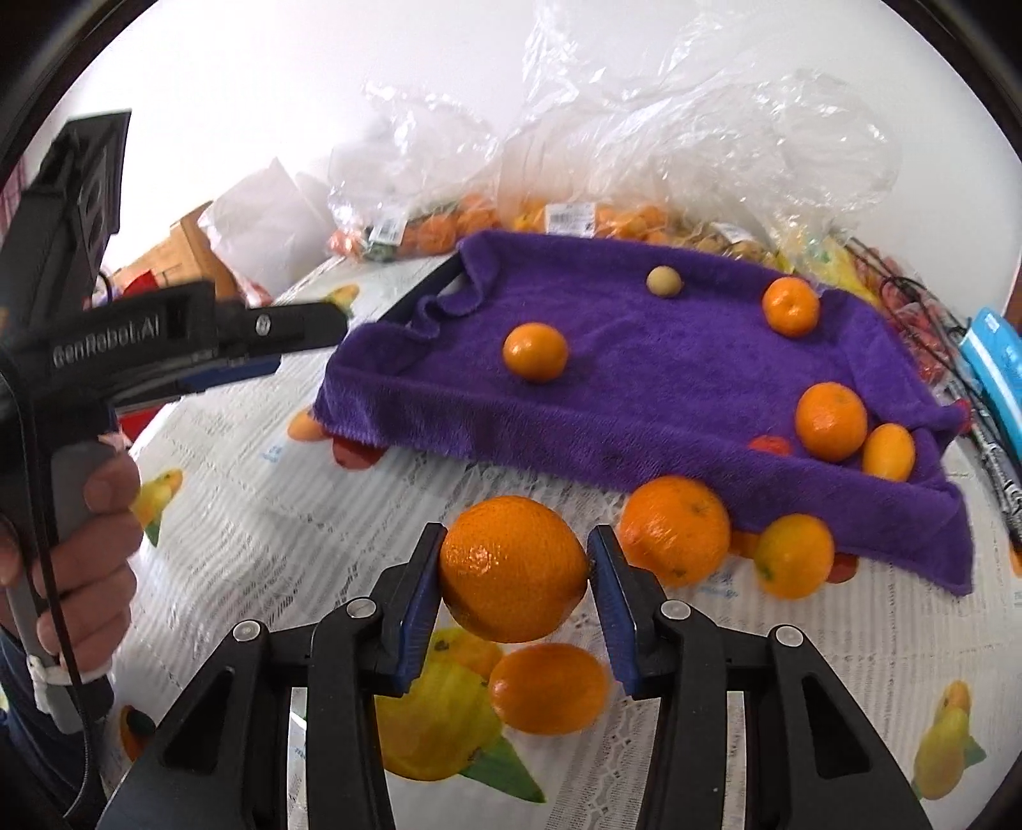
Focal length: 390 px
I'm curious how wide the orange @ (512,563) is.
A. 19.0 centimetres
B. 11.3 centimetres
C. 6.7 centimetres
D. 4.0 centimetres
D.
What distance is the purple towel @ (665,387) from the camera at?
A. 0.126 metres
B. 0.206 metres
B.
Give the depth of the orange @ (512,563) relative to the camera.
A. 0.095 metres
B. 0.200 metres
A.
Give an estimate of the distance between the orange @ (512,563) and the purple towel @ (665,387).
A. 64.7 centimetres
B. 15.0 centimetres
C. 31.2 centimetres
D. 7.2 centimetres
B.
